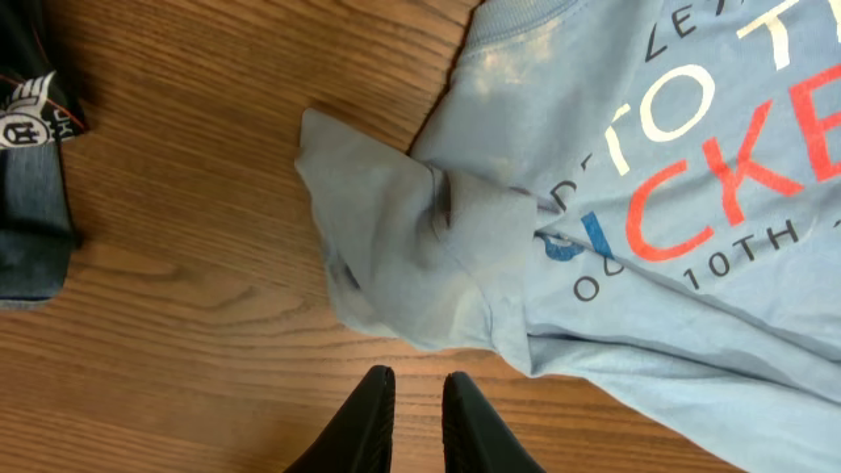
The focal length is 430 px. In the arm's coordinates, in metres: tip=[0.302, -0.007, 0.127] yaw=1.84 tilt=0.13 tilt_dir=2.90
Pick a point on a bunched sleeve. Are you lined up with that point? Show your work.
Bunched sleeve: at (388, 243)
Where the gripper would land: (404, 222)
Offset right in the picture: about -0.008 m
Offset up in the picture: about -0.011 m
Picture right, in the arm's axes = (cos(yaw), sin(yaw)) = (cos(1.84), sin(1.84)) = (-0.266, 0.964)
Picture up, in the arm's axes = (-sin(yaw), cos(yaw)) = (-0.964, -0.266)
Move = offset right * picture right + offset up * picture up = -0.008 * (-0.266, 0.964) + (-0.011) * (-0.964, -0.266) = (0.013, -0.005) m
Target = tip + move = (0.302, -0.007) + (0.013, -0.005) = (0.315, -0.012) m
Length of the move = sqrt(0.013^2 + (-0.005)^2) = 0.014 m
Lined up (within 0.02 m)? 0.014 < 0.02, so yes
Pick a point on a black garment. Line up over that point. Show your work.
Black garment: at (33, 92)
Where the gripper would land: (404, 222)
Offset right in the picture: about -0.145 m
Offset up in the picture: about 0.061 m
Picture right, in the arm's axes = (cos(yaw), sin(yaw)) = (cos(1.84), sin(1.84)) = (-0.266, 0.964)
Picture up, in the arm's axes = (-sin(yaw), cos(yaw)) = (-0.964, -0.266)
Move = offset right * picture right + offset up * picture up = -0.145 * (-0.266, 0.964) + 0.061 * (-0.964, -0.266) = (-0.020, -0.156) m
Target = tip + move = (0.302, -0.007) + (-0.020, -0.156) = (0.282, -0.163) m
Length of the move = sqrt((-0.020)^2 + (-0.156)^2) = 0.157 m
Lined up already (within 0.02 m)? 0.157 >= 0.02, so no
